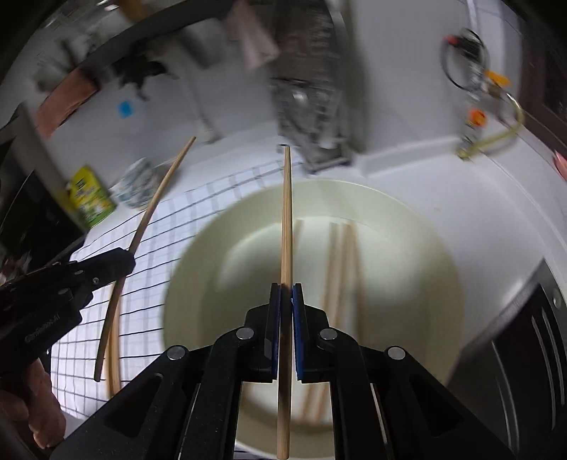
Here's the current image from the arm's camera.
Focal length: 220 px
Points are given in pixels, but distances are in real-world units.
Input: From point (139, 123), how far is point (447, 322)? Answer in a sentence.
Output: The direct distance between point (139, 123) and point (447, 322) works out to 67.9 cm.
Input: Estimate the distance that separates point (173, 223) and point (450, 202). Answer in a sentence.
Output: The actual distance between point (173, 223) and point (450, 202) is close to 51.9 cm.
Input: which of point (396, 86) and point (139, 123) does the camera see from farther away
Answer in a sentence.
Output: Comparing point (139, 123) and point (396, 86), the more distant object is point (139, 123).
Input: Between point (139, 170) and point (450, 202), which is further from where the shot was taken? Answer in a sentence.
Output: Between point (139, 170) and point (450, 202), the one that lies farther from the camera is point (139, 170).
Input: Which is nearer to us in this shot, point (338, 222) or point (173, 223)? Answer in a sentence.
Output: The nearer to the camera, of point (338, 222) and point (173, 223), is point (338, 222).
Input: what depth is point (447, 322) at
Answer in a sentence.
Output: In this image, the depth of point (447, 322) is roughly 14.6 cm.
